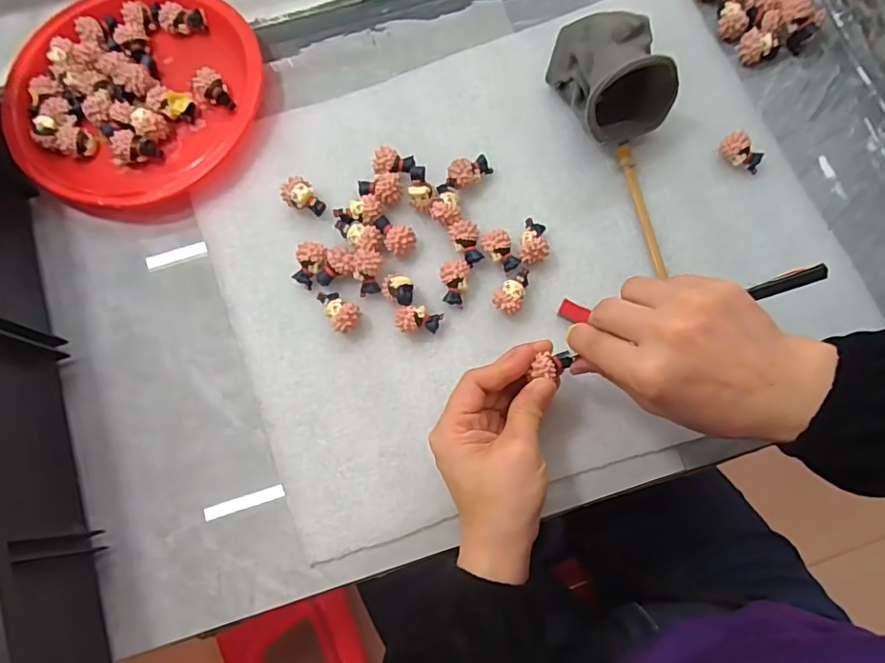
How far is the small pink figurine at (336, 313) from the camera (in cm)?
35.7
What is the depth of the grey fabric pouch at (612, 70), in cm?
37.0
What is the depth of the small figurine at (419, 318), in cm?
35.5
